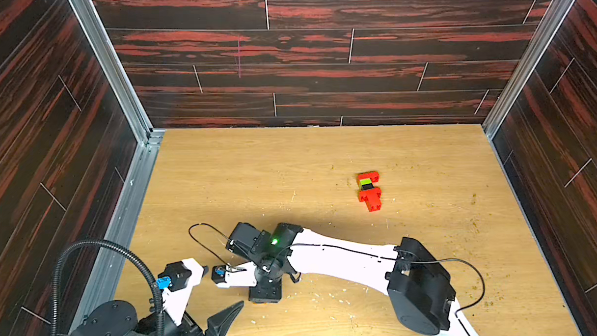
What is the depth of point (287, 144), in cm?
120.2
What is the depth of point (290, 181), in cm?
111.1
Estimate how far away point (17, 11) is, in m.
0.72
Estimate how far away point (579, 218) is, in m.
0.86
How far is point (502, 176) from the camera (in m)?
1.13
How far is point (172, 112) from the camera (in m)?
1.22
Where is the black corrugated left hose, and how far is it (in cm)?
(125, 255), 47.7 cm
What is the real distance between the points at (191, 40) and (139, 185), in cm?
47.1
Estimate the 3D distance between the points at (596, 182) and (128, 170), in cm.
127.9
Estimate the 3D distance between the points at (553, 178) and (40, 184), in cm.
123.2
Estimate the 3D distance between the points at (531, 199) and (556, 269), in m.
0.20
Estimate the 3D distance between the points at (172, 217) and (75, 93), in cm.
40.0
